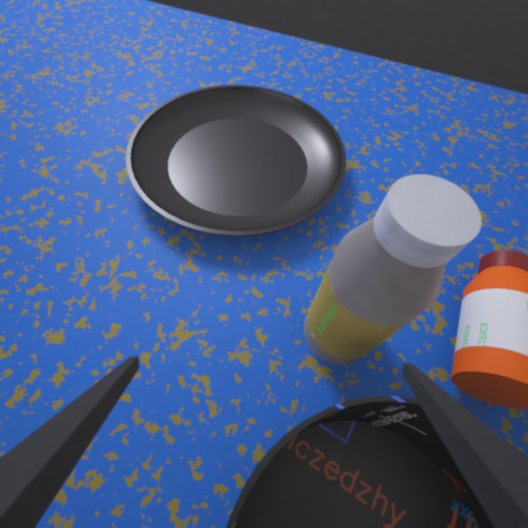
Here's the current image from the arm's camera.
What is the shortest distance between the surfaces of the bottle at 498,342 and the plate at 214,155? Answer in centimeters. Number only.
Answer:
10.9
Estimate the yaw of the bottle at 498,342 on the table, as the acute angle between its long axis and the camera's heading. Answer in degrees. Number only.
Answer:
20
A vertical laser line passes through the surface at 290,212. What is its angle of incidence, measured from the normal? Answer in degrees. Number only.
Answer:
23
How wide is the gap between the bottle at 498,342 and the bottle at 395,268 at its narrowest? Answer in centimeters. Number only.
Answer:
4.3
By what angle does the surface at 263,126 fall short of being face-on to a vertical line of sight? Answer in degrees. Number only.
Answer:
1
